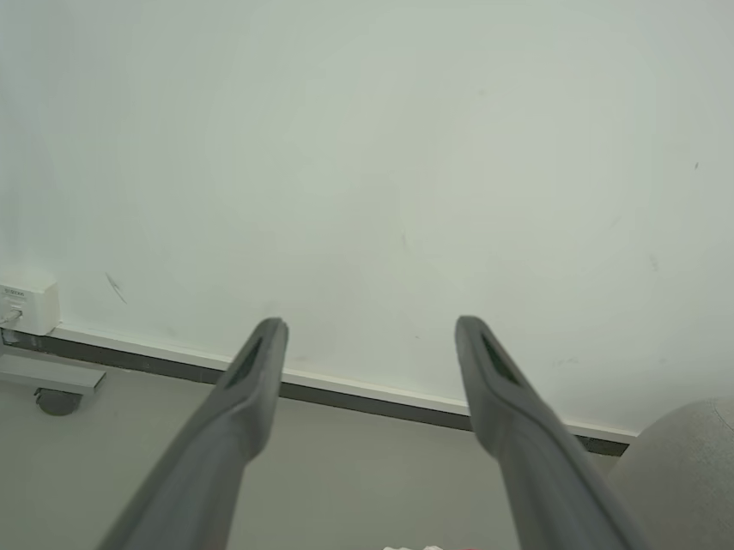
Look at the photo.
Prompt: camera to the spot at pixel (x=698, y=86) distance pls
No need to be exact.
Response: Maybe 23 inches.

Prompt: what is distance of the spot at pixel (x=267, y=212) to the camera
No need to be exact.
Response: 26 inches from the camera.

Prompt: With the spot at pixel (x=333, y=87) as zero, what's the depth of the spot at pixel (x=275, y=273)? No need to be exact.
Response: The gap is 4 inches.

Prompt: Distance of the spot at pixel (x=356, y=407) from the lens? No need to be exact.
Response: Roughly 32 inches.

Prompt: What distance is the spot at pixel (x=466, y=252) from the camera at? No need to be exact.
Response: The depth is 27 inches.

Prompt: I want to know how far the spot at pixel (x=579, y=208) is from the camera. No need to be exact.
Response: Roughly 26 inches.

